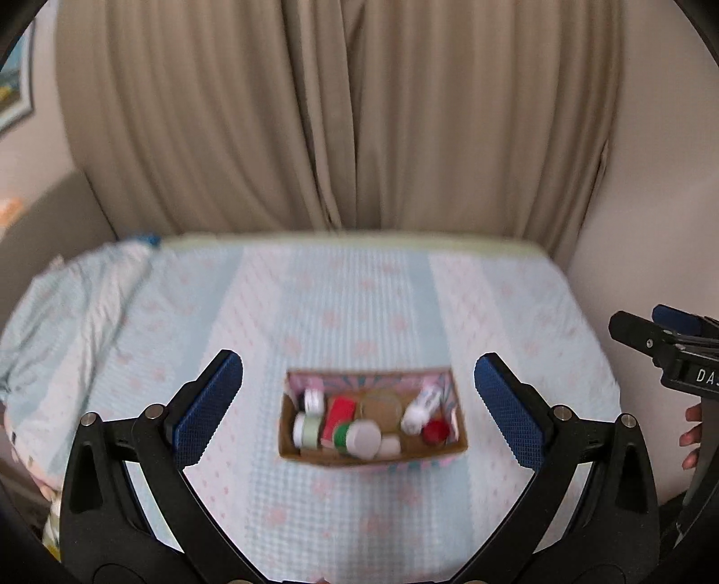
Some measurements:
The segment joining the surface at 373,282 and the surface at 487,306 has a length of 0.329 m.
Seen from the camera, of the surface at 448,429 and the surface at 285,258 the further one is the surface at 285,258.
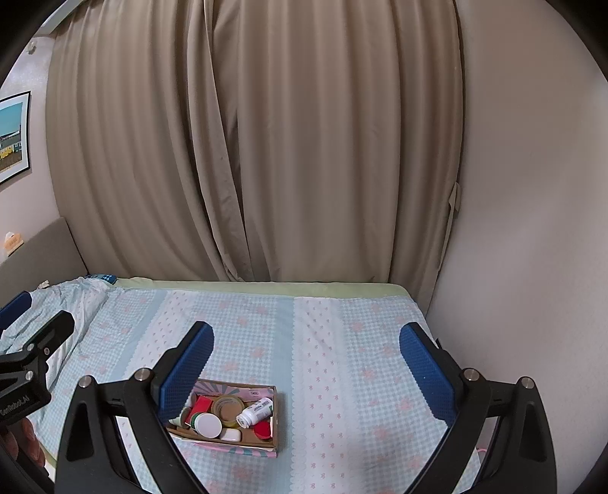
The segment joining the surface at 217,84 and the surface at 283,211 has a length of 0.575 m.
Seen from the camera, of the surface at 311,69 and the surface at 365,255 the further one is the surface at 365,255.
